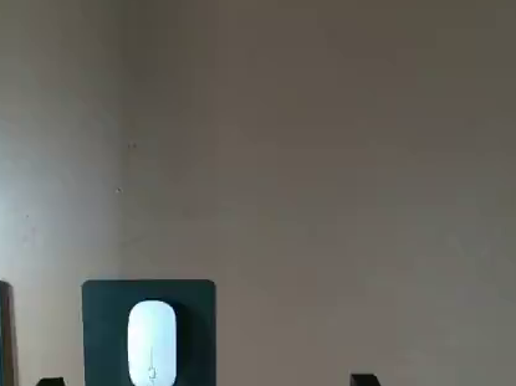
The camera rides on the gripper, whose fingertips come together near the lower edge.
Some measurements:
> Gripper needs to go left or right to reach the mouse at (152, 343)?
To reach the mouse at (152, 343), the hand has to go left.
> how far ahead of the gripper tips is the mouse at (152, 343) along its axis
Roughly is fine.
Along the gripper's pointing direction, the mouse at (152, 343) lies ahead of the fingertips by 39 centimeters.
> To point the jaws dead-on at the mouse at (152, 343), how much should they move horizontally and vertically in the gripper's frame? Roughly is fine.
The in-plane displacement from the gripper axis to the mouse at (152, 343) amounts to 9 centimeters to the left and 15 centimeters down.
